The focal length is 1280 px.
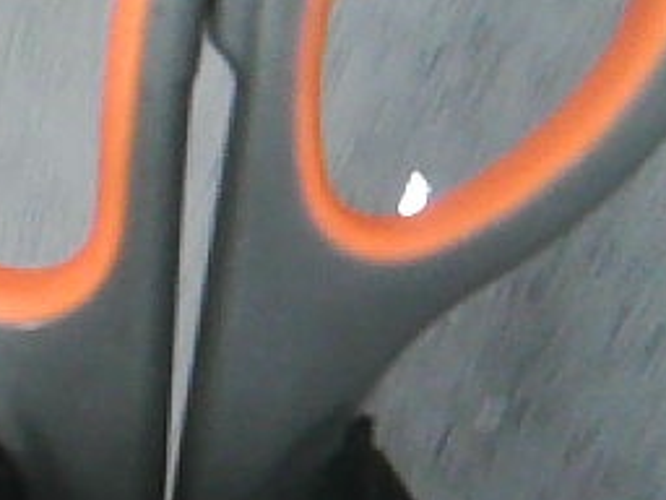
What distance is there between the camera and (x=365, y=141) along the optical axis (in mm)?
325

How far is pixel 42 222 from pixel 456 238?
0.842ft

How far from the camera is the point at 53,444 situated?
0.362 ft

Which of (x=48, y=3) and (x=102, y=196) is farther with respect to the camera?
(x=48, y=3)

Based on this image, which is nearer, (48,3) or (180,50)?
(180,50)

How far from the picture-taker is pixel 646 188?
0.299 metres

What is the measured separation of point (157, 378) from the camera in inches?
4.44

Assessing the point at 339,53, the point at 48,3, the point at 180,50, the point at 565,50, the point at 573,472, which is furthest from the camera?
the point at 48,3

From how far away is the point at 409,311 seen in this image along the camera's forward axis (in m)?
0.112

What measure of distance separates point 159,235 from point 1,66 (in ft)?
0.925

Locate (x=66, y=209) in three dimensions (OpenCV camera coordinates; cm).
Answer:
(-7.4, -1.1, 35.0)

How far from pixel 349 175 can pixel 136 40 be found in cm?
22.3

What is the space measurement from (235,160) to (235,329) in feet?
0.048

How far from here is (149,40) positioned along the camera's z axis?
0.103 meters

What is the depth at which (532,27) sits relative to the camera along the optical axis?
1.046 feet

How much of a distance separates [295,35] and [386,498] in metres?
0.038

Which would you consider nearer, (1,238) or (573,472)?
(573,472)

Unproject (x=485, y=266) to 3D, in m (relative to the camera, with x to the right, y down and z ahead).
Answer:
(0.013, 0.001, 0.113)

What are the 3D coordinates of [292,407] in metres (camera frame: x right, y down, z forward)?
(-0.004, 0.014, 0.113)

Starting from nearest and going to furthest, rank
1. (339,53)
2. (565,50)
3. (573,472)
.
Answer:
(573,472) < (565,50) < (339,53)

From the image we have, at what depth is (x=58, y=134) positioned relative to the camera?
359 millimetres

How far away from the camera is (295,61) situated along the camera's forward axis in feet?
0.345
